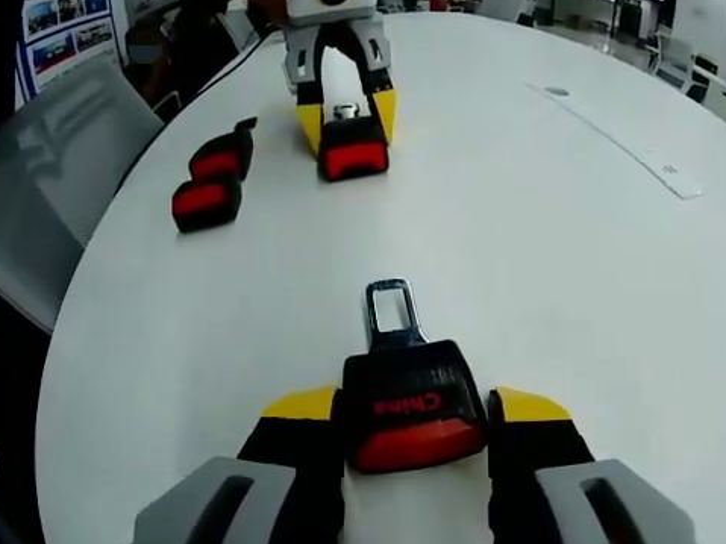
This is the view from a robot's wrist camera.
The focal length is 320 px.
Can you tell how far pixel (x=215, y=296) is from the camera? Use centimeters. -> 18.1 cm
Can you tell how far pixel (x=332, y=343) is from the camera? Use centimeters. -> 15.3 cm
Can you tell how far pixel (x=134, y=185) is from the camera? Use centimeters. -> 31.2 cm
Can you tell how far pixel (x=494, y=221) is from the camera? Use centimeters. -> 19.5 cm
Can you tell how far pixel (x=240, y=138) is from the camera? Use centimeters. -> 26.7 cm
